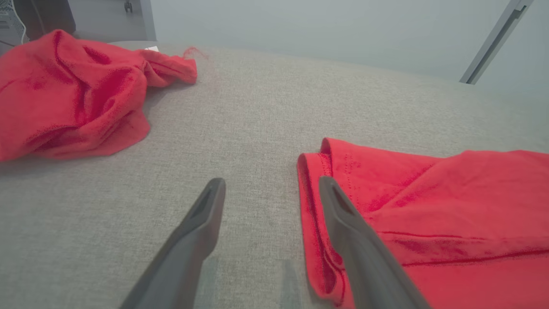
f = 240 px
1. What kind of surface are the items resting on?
A flat, light greyish-beige surface
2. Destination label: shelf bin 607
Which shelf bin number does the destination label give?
Bin 607
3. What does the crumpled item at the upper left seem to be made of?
It seems to be made of soft woven fabric.
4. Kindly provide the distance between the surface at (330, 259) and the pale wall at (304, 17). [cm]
65
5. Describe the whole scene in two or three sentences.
Two dark gripper fingers reach in over a flat, pale surface. A crumpled piece of red fabric lies at the upper left, and a folded piece of red fabric lies at the right. A plain pale wall or panel stands behind them.
